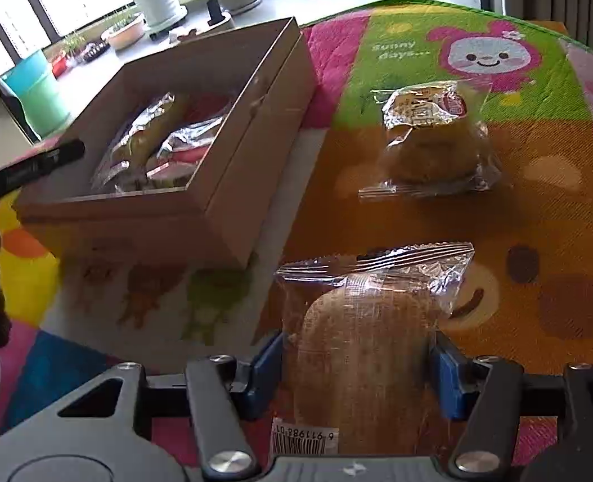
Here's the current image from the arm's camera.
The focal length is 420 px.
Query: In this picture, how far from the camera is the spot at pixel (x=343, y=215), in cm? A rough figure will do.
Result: Depth: 25 centimeters.
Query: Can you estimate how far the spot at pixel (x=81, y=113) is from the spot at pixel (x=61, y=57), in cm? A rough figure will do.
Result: Just about 334 centimeters.
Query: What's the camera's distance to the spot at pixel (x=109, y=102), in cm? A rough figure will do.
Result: The depth is 37 centimeters.
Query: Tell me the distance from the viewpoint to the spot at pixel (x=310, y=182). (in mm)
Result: Estimated at 272 millimeters.
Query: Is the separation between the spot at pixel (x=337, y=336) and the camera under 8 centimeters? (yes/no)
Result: No.
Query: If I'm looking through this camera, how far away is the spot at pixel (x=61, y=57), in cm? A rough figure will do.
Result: It's 281 centimeters away.
